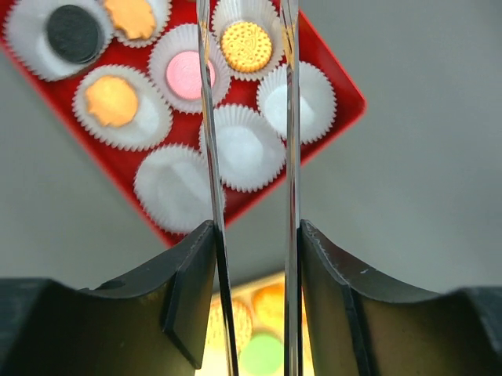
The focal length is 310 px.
If the pink cookie at <183, 66> and the black cookie at <74, 31> were accidentally swapped, on which side of the pink cookie at <183, 66> would the black cookie at <74, 31> then be, left or right?
a: left
b: right
Answer: b
Would the black cookie at <74, 31> be on the right or left hand side of a person facing the camera head-on?
a: right
b: left
Answer: a
